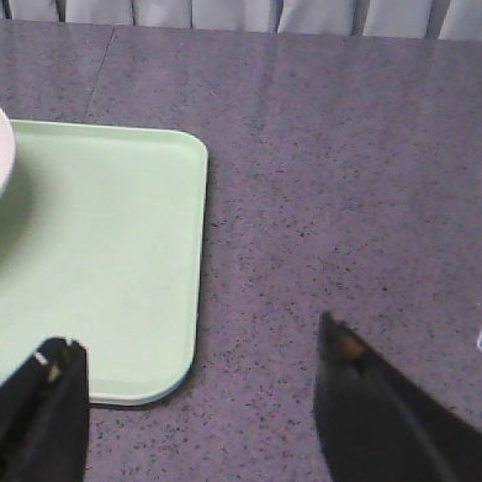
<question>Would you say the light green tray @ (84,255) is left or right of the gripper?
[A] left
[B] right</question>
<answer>[A]</answer>
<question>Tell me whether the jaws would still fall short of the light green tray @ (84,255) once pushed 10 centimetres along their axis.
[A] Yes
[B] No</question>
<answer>[A]</answer>
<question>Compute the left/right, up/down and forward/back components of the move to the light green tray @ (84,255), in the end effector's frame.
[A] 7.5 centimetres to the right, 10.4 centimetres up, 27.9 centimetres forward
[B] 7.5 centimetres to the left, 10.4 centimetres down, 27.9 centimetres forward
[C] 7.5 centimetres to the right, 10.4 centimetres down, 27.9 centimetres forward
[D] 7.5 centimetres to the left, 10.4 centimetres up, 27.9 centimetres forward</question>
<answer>[B]</answer>
